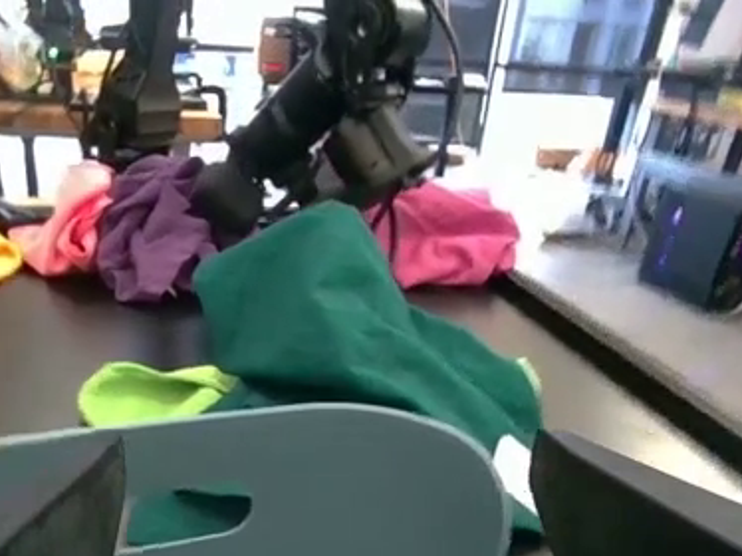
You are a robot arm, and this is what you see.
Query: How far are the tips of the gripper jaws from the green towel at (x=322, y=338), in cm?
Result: 23.2 centimetres
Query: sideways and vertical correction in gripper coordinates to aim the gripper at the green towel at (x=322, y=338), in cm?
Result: 0.8 centimetres to the right and 5.3 centimetres down
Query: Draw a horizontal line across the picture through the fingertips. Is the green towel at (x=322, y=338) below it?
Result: no
